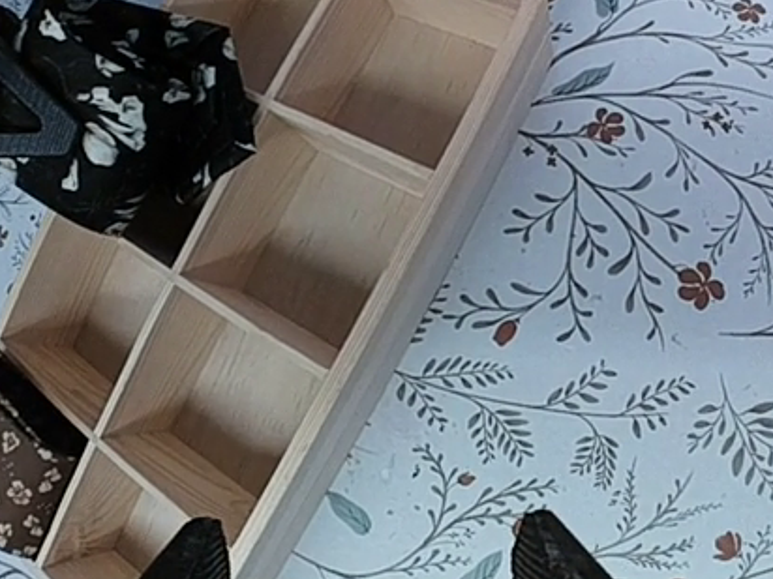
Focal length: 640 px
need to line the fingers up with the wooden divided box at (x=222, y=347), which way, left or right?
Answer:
left
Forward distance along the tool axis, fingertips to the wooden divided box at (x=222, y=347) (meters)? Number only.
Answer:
0.157
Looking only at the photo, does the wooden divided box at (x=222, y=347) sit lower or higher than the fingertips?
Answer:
higher
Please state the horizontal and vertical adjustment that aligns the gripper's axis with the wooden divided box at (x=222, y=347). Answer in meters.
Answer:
0.061 to the left / 0.080 down
